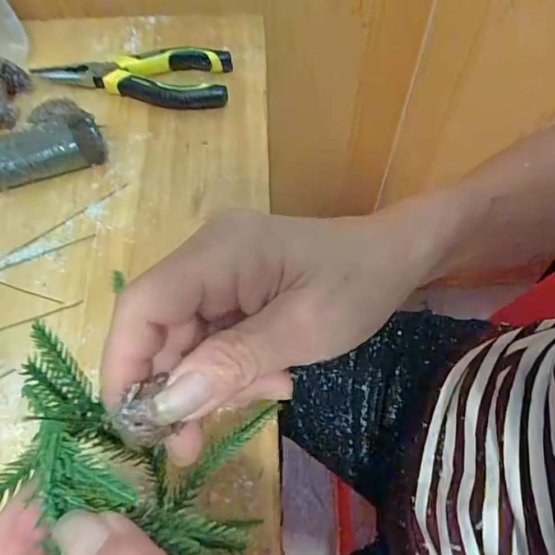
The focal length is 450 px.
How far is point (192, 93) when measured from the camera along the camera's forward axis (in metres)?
0.340

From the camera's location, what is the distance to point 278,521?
21.5 cm

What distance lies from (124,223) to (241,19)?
9.48 inches

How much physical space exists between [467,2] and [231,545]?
570 millimetres

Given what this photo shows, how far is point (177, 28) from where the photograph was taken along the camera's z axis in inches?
15.99

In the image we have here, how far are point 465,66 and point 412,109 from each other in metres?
0.090

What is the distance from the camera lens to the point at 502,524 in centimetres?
23.8

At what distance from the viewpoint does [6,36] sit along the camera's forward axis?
1.210 ft

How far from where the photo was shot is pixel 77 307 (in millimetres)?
268

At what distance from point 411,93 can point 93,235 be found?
1.649 ft

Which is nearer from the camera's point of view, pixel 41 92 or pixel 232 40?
pixel 41 92

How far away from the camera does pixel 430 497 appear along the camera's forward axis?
28.0 centimetres

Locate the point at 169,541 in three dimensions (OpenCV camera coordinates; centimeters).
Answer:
(-3.2, 7.9, 13.4)

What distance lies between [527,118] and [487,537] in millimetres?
602

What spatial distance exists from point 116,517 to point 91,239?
0.203 meters

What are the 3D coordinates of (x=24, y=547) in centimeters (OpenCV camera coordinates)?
(-7.0, 7.5, 12.4)

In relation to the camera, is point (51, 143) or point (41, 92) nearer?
point (51, 143)

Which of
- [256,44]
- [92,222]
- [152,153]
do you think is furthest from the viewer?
[256,44]

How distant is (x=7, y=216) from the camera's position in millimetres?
302

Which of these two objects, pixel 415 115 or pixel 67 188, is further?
pixel 415 115

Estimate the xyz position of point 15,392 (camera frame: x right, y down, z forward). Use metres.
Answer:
(-0.143, 0.063, 0.244)

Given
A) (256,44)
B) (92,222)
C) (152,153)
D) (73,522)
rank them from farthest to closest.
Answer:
1. (256,44)
2. (152,153)
3. (92,222)
4. (73,522)

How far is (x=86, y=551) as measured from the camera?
0.119 meters
